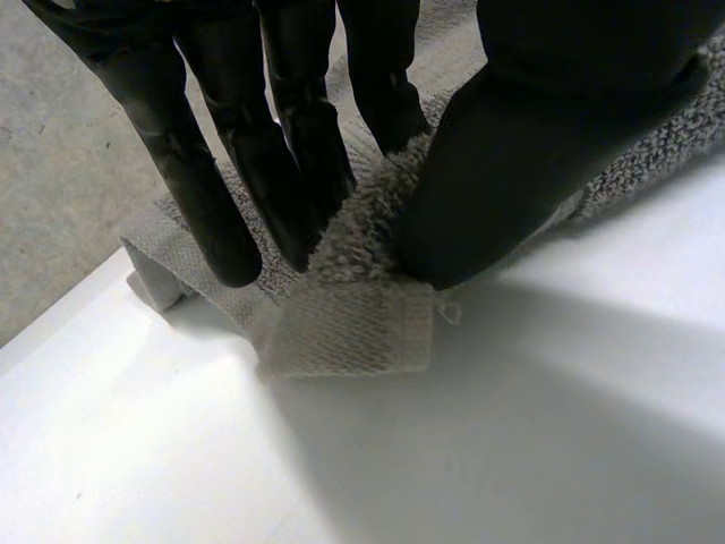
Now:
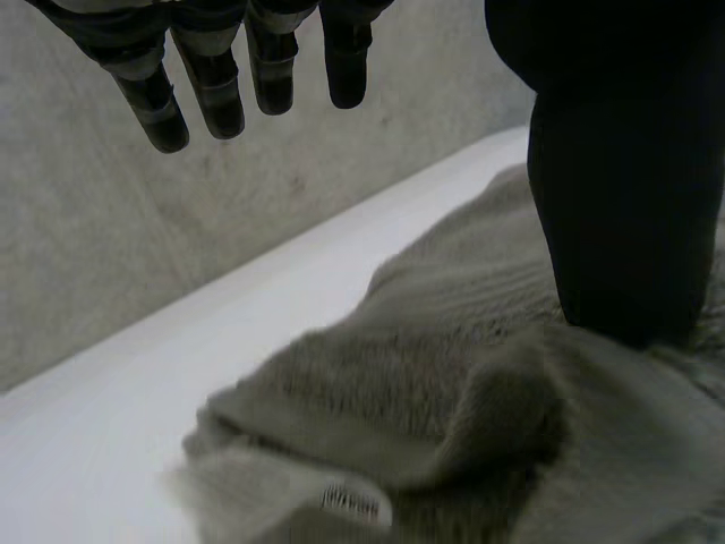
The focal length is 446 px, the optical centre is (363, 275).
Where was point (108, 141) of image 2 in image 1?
out of view
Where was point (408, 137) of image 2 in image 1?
out of view
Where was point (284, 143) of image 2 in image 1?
out of view
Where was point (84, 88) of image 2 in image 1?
out of view
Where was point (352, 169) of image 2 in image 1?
out of view
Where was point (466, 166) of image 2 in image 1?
out of view
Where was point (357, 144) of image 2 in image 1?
out of view
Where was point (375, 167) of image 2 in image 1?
out of view
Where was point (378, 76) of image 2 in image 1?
out of view
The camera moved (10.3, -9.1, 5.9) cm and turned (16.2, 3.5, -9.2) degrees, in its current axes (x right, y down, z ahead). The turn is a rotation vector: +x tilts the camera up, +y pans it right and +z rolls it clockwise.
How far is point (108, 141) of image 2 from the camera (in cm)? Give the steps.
In image 1: out of view, so can't triangulate
Depth by eye ≈ 54.7 cm
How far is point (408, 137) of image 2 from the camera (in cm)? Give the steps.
In image 1: out of view, so can't triangulate
Depth by eye ≈ 79.9 cm
